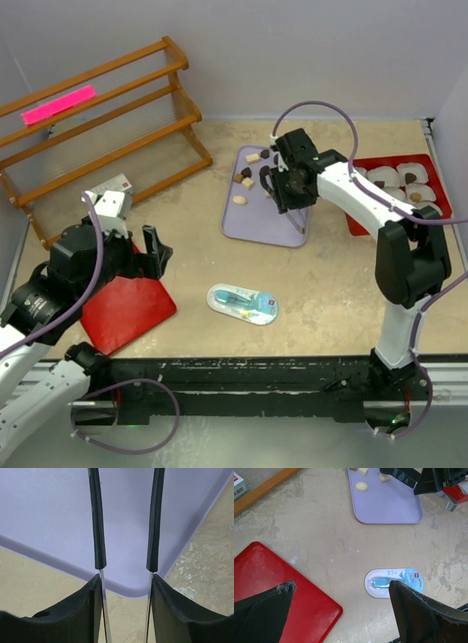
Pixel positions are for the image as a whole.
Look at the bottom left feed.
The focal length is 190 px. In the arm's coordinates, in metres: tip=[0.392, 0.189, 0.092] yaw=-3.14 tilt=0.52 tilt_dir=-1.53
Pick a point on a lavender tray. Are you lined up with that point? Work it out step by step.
Lavender tray: pixel (48, 514)
Going straight down, the gripper lands at: (129, 546)
Offset right in the picture ≈ -0.087 m
Offset up in the picture ≈ 0.036 m
Picture right, in the arm's axes = (cos(yaw), sin(yaw)) = (cos(-3.14), sin(-3.14)) = (-1.000, -0.002)
Picture up, in the arm's axes = (-sin(yaw), cos(yaw)) = (0.002, -1.000)
Move = offset right · picture right + offset up · picture up = -0.087 · (-1.000, -0.002) + 0.036 · (0.002, -1.000) = (0.087, -0.036) m
Goal = tip + move = (0.392, 0.189) + (0.087, -0.036) = (0.479, 0.153) m
Distance to move = √(0.087² + (-0.036)²) = 0.094 m
Lined up (within 0.02 m)? 0.094 ≥ 0.02, so no
